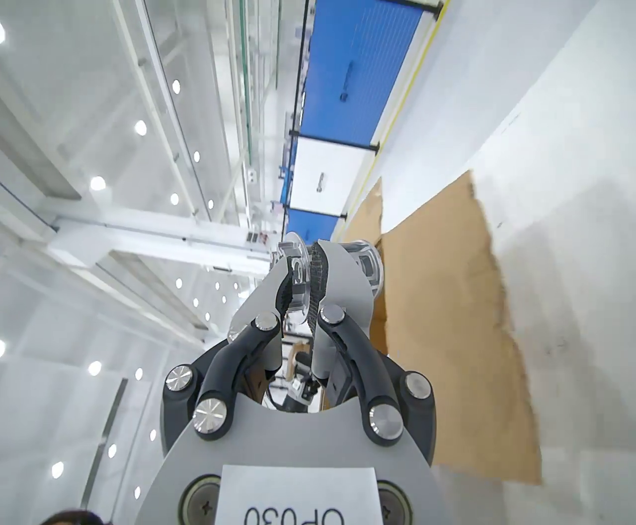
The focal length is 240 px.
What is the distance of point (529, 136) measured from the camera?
10.29 inches

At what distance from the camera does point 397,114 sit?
243.6 centimetres

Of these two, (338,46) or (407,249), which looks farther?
(338,46)

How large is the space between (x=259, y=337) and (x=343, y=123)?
10.733ft

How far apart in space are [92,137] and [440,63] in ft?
13.320

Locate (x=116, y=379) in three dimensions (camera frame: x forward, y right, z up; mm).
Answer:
(4212, -3459, -2370)

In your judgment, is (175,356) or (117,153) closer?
(117,153)

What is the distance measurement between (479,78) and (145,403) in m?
6.827

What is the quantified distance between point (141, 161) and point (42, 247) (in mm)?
1827

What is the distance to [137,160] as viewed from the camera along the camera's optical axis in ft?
12.183

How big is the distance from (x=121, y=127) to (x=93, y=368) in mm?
3898

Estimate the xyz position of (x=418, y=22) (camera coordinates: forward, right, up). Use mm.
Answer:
(1956, 1068, 2096)

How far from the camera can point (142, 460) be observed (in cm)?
431.8

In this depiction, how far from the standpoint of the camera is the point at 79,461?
3.303 m

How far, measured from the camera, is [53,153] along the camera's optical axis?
265.8cm

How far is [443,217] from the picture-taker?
8.55 inches

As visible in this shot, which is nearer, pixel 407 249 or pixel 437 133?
pixel 407 249

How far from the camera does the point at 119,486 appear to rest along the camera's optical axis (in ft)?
12.440

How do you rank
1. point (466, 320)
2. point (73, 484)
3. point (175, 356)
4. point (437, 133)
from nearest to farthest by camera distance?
1. point (466, 320)
2. point (437, 133)
3. point (73, 484)
4. point (175, 356)

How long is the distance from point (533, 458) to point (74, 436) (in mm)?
5607

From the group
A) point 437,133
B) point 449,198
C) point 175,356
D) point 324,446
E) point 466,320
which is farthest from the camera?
point 175,356

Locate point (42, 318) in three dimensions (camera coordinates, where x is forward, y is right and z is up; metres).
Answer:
(3.101, -3.656, -0.952)

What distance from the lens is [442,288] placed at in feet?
0.638
